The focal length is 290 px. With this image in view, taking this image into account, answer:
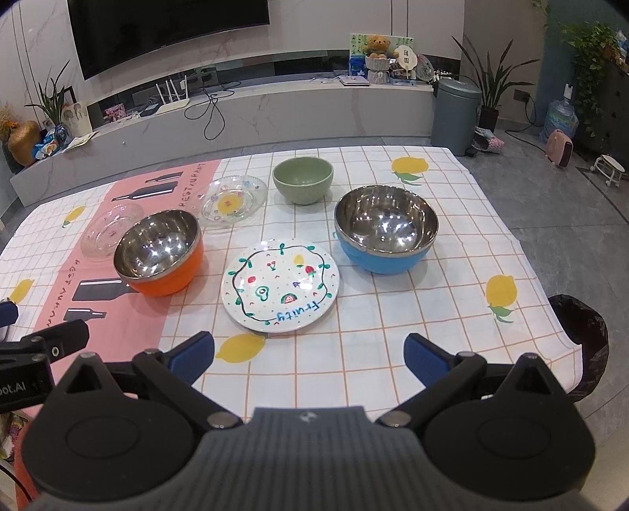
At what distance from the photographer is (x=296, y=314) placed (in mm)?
332

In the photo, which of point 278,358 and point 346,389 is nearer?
point 346,389

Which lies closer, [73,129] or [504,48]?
[504,48]

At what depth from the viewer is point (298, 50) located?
4.429 feet

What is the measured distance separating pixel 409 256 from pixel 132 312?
365 millimetres

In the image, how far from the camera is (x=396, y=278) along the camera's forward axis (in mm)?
366

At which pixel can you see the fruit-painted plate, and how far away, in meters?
[280,285], 0.363 meters

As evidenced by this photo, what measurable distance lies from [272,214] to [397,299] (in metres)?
0.24

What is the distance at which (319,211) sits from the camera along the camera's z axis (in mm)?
465

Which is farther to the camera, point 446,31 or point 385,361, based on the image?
point 446,31

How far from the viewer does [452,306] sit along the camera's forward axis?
0.33 meters

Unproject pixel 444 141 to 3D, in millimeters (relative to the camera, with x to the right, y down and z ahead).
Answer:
(726, -666, 1378)

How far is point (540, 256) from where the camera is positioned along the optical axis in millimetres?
883

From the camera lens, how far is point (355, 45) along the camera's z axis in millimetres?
1317

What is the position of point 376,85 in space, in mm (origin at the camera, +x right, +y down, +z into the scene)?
(354, -961, 1346)

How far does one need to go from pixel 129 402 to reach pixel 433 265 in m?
0.39

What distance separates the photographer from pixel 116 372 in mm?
75

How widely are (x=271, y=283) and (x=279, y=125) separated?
135.2 cm
